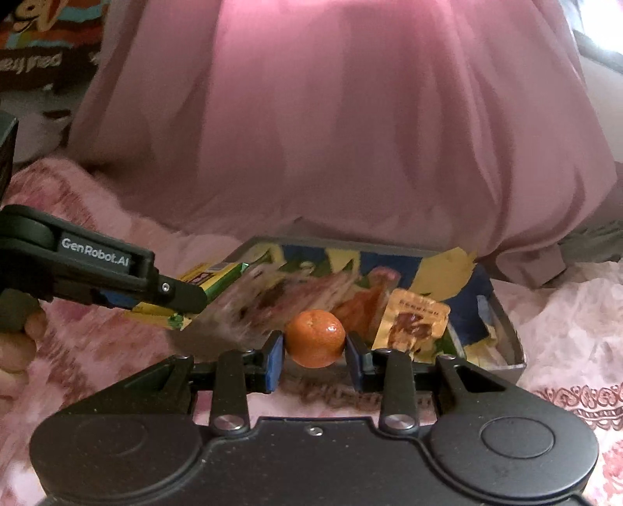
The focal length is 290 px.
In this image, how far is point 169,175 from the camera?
2.465 feet

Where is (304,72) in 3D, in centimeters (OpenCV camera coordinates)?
(-2.3, -42.0, 51.9)

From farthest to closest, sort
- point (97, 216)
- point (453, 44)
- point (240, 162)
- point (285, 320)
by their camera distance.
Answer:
point (240, 162) → point (97, 216) → point (453, 44) → point (285, 320)

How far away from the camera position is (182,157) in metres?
0.700

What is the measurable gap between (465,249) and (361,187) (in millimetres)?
231

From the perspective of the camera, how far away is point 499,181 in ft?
1.230

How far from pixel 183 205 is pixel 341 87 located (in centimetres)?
50.8

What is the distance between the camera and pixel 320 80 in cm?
52.3

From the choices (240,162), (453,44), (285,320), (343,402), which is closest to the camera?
(343,402)

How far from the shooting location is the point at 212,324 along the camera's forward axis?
270 mm

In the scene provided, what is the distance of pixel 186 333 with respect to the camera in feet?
0.875

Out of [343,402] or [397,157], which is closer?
[343,402]

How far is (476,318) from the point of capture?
0.994 feet

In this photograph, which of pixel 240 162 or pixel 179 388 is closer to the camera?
pixel 179 388

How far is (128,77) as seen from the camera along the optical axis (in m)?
0.554

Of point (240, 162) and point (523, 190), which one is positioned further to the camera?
point (240, 162)

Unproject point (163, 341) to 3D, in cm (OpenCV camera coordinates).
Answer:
(-17.4, 8.3, 29.6)

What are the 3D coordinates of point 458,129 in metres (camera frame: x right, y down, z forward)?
(0.227, -0.220, 0.383)

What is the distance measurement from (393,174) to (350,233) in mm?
144

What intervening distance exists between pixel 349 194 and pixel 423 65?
0.291m

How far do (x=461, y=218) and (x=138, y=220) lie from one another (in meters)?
0.629

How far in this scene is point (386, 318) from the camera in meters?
0.270

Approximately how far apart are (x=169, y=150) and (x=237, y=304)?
2.172 feet
